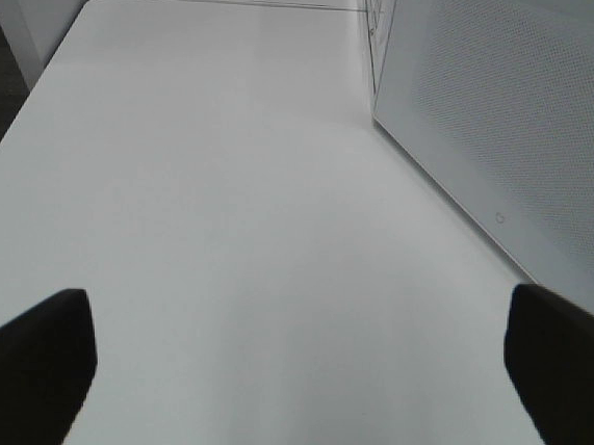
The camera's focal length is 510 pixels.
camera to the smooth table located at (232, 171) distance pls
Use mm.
about 475mm

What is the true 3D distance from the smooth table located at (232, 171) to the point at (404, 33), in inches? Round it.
about 8in

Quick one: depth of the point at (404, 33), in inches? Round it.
about 17in

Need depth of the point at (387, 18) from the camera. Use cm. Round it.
about 45cm

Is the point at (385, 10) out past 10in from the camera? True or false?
true

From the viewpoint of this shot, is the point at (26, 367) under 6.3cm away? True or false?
false

